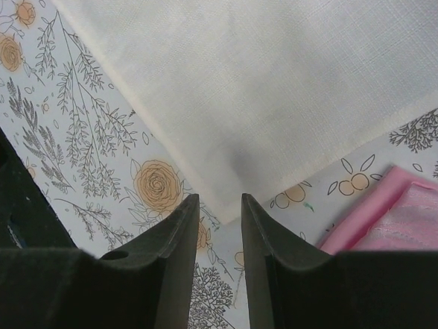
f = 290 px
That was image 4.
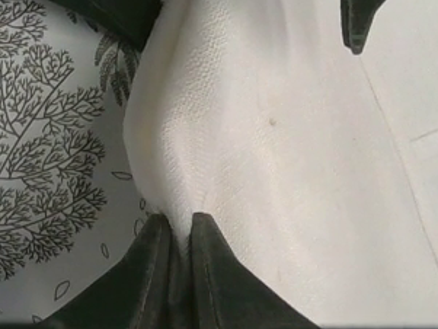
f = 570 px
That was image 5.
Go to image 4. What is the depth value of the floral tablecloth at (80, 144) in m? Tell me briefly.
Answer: Looks like 0.237 m.
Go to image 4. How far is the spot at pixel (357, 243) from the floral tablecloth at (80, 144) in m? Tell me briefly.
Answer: Approximately 0.211 m.
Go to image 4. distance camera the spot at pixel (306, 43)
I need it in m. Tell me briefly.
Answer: Looks like 0.157 m.
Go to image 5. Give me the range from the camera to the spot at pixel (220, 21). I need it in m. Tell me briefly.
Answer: Close to 0.182 m.
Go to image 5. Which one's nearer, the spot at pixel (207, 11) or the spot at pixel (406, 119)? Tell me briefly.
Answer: Going with the spot at pixel (207, 11).
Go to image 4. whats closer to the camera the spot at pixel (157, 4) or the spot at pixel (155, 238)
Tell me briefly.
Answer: Looks like the spot at pixel (155, 238).
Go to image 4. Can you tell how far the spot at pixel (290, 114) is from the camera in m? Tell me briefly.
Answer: 0.168 m.
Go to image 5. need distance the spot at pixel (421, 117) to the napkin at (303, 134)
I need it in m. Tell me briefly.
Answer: It's about 0.064 m.
